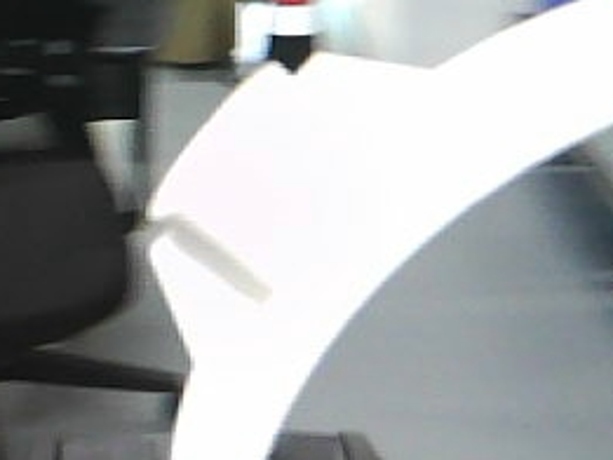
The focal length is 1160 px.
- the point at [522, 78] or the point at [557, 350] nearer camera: The point at [522, 78]
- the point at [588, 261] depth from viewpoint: 7.0 feet
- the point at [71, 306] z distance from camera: 4.2 feet
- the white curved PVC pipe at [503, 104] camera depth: 0.3 feet
